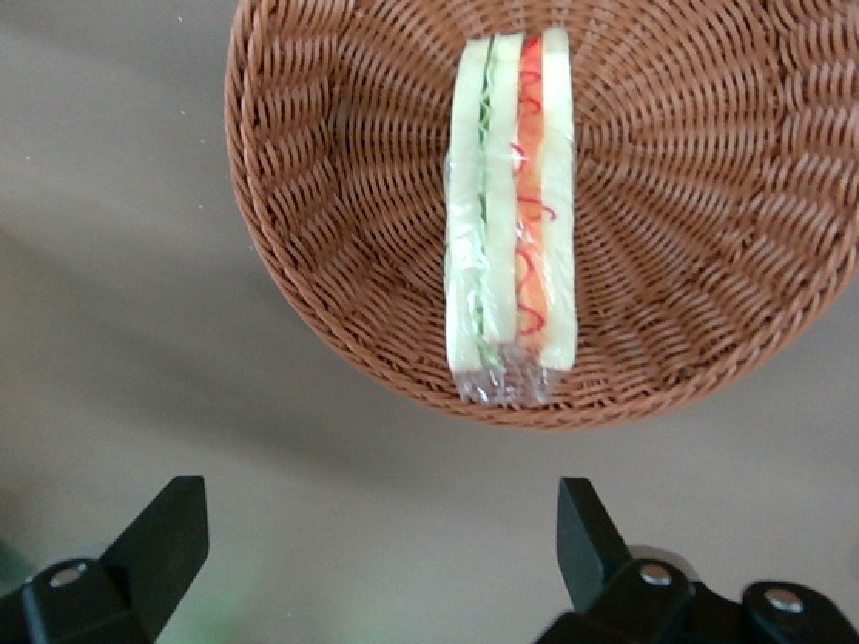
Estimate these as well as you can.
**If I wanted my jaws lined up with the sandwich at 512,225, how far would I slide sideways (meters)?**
Right by 0.044m

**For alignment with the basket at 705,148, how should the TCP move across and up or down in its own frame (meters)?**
Right by 0.146m, up by 0.101m

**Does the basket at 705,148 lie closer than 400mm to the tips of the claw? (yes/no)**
Yes

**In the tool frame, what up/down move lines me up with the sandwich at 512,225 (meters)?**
Up by 0.067m

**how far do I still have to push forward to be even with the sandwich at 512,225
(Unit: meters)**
Roughly 0.082m

